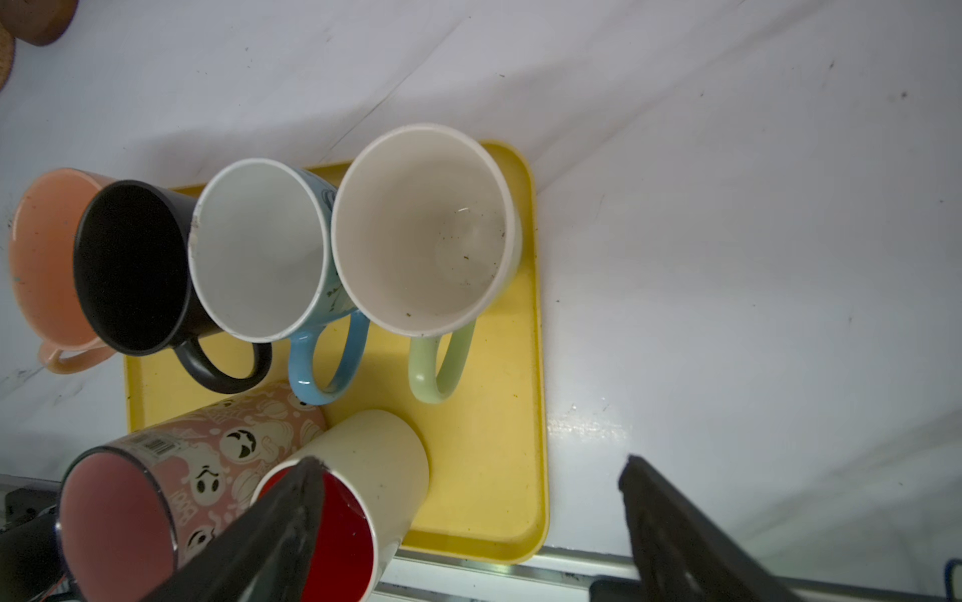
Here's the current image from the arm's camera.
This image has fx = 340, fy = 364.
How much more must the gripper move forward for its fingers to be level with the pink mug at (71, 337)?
138 millimeters.
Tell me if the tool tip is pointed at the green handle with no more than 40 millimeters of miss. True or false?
True.
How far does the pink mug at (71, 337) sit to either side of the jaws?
279 millimeters to the left.
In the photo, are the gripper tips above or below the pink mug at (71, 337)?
Below.
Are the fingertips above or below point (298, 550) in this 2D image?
Above.
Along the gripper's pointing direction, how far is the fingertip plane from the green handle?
57 millimeters.
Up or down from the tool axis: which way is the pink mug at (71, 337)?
Down.
